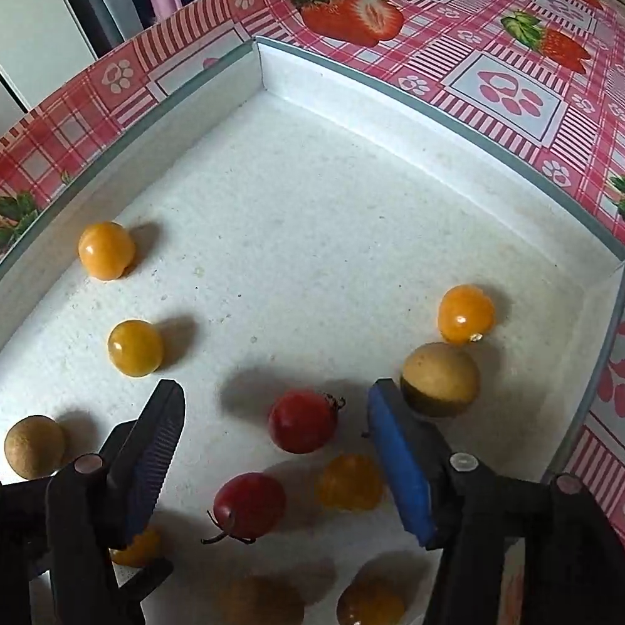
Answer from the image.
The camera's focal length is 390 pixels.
Suppose wrapping paper unrolled sideways across the frame reached the red cherry tomato near [303, 418] first and the yellow cherry tomato near [135, 342] second. Which edge, left or right, did it start at?
Answer:
right
Scanning the picture left to right like English text, which would you reach first, the red cherry tomato near [303, 418] or the yellow cherry tomato near [135, 342]?
Answer:
the yellow cherry tomato
